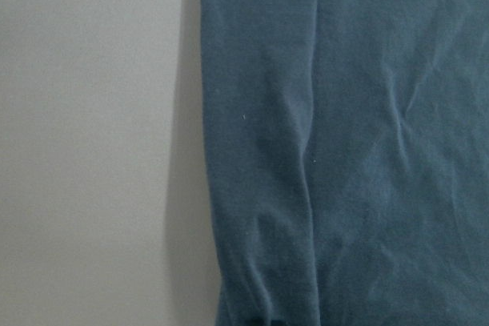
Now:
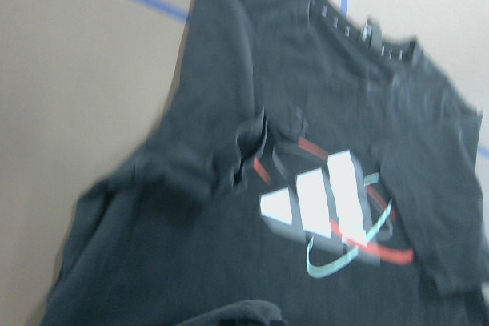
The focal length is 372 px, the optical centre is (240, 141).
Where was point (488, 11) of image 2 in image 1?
out of view
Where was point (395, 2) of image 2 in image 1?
out of view
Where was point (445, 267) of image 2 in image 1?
out of view
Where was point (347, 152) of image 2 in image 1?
out of view
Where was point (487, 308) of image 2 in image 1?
out of view
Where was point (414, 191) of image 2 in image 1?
out of view
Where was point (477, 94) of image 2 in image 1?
out of view
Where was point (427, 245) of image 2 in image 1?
out of view
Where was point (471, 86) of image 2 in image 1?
out of view
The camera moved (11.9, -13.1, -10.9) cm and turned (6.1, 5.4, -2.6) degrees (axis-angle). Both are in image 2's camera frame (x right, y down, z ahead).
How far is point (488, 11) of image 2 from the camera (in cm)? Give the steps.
In image 1: out of view, so can't triangulate
Depth by eye ≈ 72.7 cm
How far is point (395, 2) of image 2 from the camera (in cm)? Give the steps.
In image 1: out of view, so can't triangulate
Depth by eye ≈ 60.8 cm
